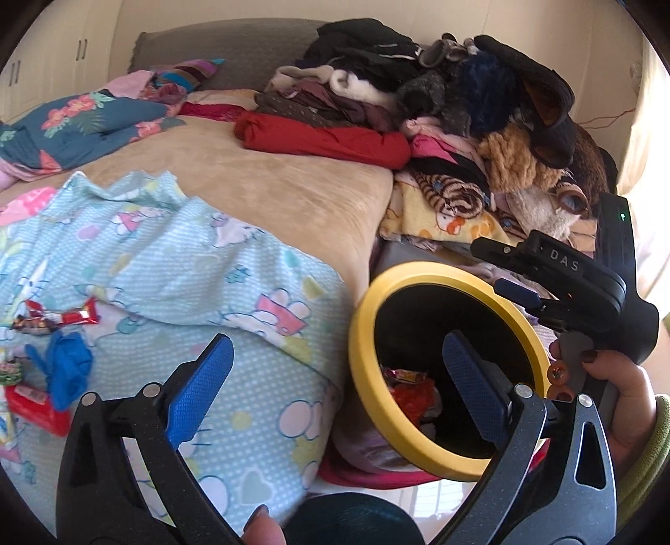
What's the camera's distance to the surface at (299, 232)? No need to be exact. -> 0.36 m
What's the camera's distance to the surface at (369, 201)? No need to be exact. -> 0.54 m
What's the camera's distance to the surface at (380, 238)? No need to be exact. -> 0.82 m
What's the camera's distance to the surface at (264, 276)? No need to be exact. -> 0.25 m
What's the camera's distance to the surface at (310, 214)? No need to be exact. -> 0.41 m
What's the camera's distance to the surface at (291, 408)? No need to be exact. -> 0.18 m
